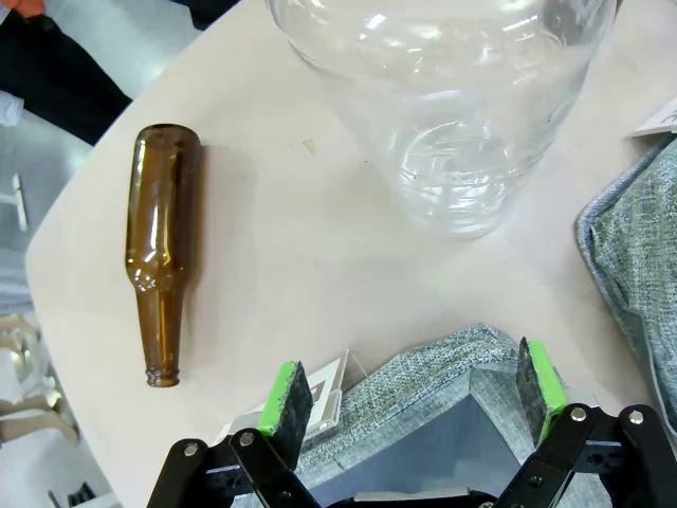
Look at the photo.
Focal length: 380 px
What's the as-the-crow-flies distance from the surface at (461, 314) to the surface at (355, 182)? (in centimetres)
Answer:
11.3 centimeters.
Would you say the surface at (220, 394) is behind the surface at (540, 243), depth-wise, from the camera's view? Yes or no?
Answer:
Yes.
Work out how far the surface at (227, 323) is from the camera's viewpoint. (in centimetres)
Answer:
27.7 centimeters.
